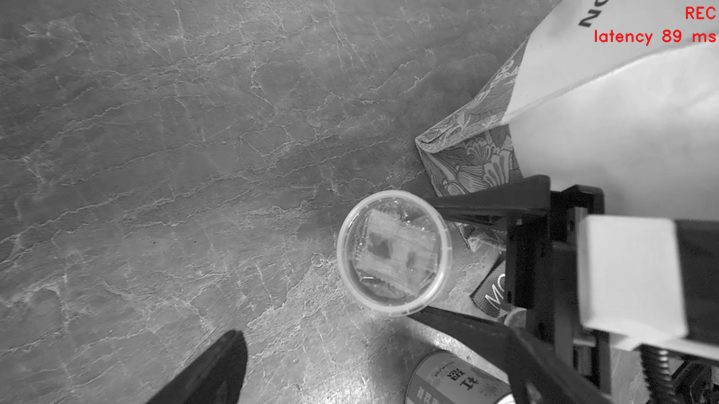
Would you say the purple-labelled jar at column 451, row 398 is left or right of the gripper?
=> For the purple-labelled jar at column 451, row 398, it's right.
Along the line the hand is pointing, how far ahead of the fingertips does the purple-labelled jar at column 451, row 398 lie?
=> 2.2 in along the approach axis.
